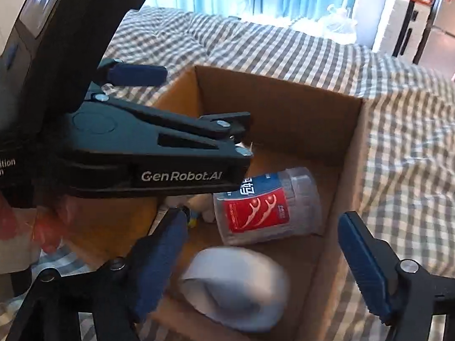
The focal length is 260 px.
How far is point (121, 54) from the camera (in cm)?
38.7
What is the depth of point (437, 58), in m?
1.46
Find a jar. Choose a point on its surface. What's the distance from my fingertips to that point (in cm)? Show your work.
Where the fingertips would meet: pixel (265, 216), depth: about 12.9 cm
Jar: pixel (268, 206), depth: about 20.9 cm
Ahead = object depth - fingertip depth = 20.9 - 12.9 = 8.0 cm
Right of the fingertips: about 0.3 cm
Down from the fingertips: about 1.4 cm
Total distance = sqrt(ahead^2 + right^2 + down^2) = sqrt(8.0^2 + 0.3^2 + 1.4^2) = 8.1 cm
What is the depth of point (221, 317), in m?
0.18
